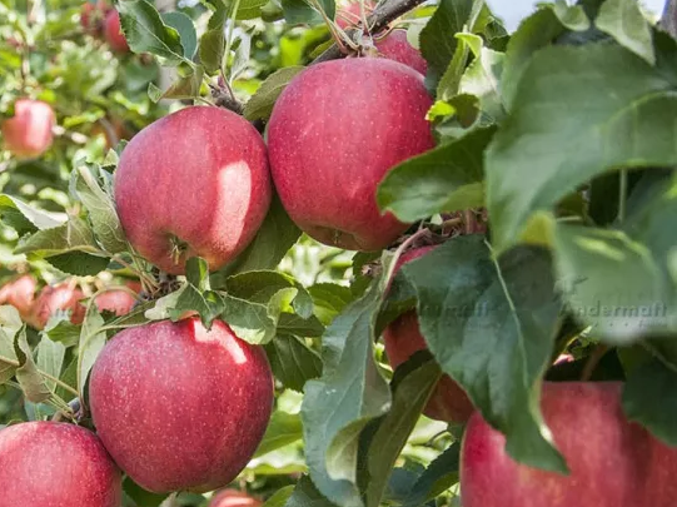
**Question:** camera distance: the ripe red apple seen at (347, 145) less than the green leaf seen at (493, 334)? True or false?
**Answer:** False.

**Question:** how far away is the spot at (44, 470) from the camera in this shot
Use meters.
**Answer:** Around 0.601 meters.

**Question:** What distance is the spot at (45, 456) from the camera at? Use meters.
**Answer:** Around 0.605 meters.

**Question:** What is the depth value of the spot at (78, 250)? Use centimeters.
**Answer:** Around 65.0 centimeters.

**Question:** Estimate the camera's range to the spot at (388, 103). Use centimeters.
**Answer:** Around 54.8 centimeters.

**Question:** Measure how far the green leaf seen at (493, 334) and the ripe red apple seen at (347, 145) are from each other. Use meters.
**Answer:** Around 0.135 meters.

